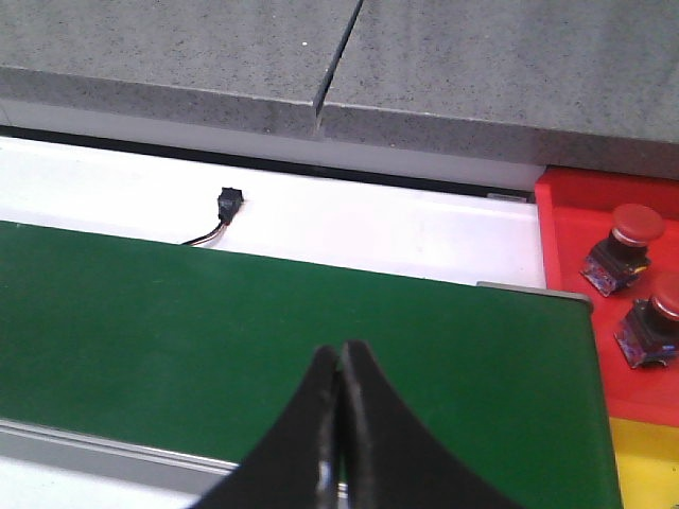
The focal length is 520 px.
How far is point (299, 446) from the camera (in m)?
0.07
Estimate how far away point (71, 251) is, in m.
0.39
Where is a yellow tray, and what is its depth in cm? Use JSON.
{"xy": [647, 448], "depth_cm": 35.3}
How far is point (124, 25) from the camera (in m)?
0.59
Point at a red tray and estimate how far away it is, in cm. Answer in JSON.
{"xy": [578, 200], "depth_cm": 51.2}
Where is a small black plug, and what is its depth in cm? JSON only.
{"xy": [229, 200], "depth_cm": 51.9}
